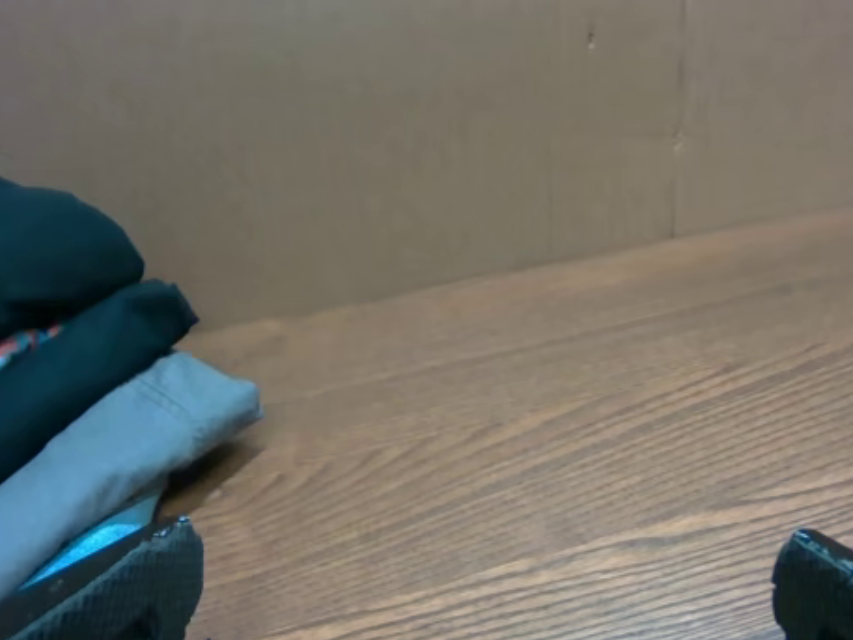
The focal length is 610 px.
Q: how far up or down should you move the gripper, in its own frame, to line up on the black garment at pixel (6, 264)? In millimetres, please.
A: 41 mm down
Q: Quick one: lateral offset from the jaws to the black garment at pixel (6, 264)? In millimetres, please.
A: 278 mm to the left
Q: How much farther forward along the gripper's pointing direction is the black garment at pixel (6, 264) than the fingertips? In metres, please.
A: 0.254 m
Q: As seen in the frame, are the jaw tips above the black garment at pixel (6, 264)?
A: no
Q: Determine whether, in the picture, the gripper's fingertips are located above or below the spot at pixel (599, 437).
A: below
